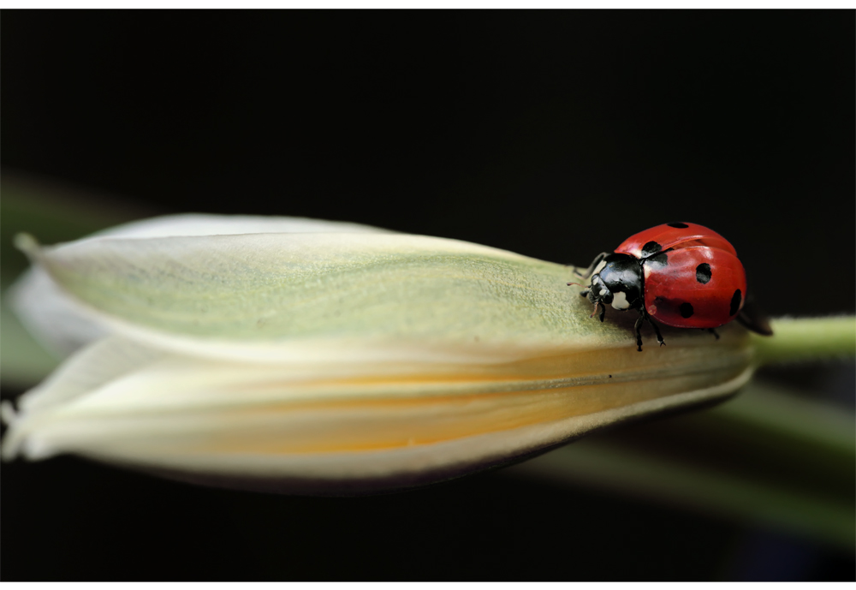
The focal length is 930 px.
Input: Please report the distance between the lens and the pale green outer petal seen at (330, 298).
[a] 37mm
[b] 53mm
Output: [a] 37mm
